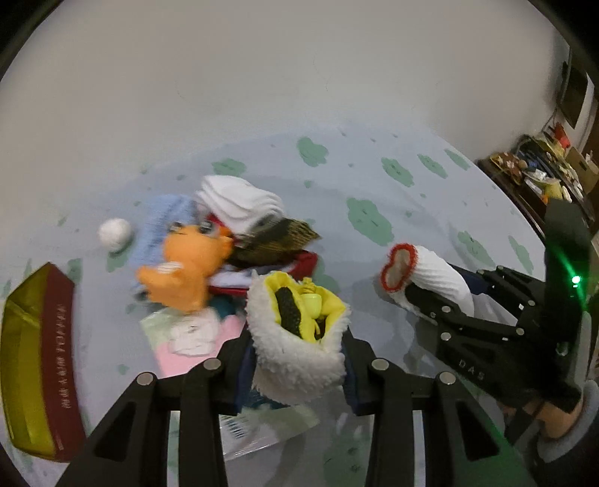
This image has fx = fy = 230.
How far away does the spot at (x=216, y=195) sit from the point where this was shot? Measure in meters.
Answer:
0.206 m
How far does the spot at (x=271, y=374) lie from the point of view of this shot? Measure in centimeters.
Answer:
9.2 cm
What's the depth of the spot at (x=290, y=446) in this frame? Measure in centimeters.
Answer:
12.3 cm
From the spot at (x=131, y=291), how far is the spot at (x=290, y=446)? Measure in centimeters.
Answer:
20.9 cm
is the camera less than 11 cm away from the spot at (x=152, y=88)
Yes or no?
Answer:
no
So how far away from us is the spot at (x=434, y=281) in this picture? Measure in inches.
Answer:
6.0 in
